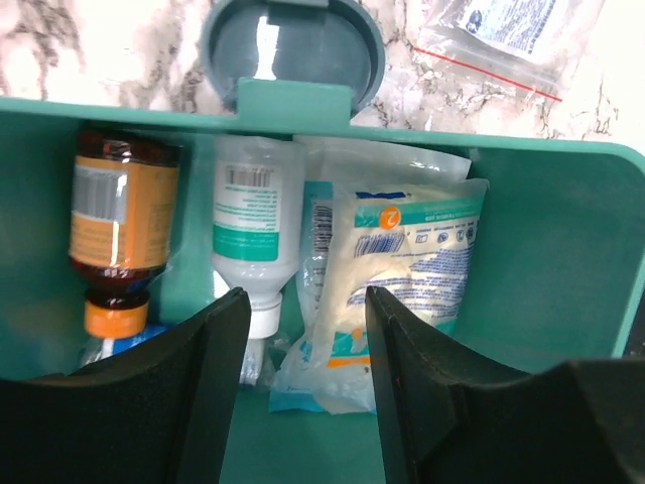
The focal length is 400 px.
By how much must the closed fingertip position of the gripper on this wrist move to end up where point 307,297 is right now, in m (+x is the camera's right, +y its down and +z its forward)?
(-0.003, 0.010, 0.077)

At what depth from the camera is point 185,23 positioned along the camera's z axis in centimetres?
19.3

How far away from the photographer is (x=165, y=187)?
18.0 centimetres

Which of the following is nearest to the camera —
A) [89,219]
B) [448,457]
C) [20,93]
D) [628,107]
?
[448,457]

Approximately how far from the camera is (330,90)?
9.2 cm

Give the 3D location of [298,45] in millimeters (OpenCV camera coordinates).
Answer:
(-8, -55, 108)

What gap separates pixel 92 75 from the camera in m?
0.195

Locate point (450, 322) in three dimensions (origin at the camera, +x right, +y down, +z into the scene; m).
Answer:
(0.066, 0.040, 0.209)

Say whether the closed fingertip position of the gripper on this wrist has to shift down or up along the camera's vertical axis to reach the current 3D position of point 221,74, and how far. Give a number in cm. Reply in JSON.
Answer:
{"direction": "up", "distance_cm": 6.5}

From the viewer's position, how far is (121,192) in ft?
0.550

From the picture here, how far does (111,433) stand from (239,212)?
0.129 meters

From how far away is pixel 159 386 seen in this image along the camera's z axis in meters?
0.068

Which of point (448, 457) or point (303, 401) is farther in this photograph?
point (303, 401)

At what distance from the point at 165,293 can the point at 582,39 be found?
10.79 inches

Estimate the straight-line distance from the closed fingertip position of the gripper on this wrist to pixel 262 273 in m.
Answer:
0.042

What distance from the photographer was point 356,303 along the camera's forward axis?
18.4 centimetres

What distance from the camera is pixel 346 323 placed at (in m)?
0.185

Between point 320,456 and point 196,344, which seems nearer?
point 196,344

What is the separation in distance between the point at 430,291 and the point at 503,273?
36 millimetres

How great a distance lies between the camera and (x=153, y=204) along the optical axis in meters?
0.177

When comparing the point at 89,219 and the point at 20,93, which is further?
the point at 20,93

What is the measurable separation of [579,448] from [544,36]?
0.736 ft

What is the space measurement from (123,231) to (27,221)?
34 millimetres

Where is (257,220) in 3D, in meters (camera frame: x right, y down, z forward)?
(-0.031, -0.012, 0.177)

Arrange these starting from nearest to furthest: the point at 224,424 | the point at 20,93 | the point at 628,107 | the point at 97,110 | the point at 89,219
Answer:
the point at 97,110, the point at 224,424, the point at 89,219, the point at 20,93, the point at 628,107

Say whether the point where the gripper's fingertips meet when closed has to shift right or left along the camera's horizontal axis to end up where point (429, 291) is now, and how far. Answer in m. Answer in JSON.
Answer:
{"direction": "right", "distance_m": 0.059}

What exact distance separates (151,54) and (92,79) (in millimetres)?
32
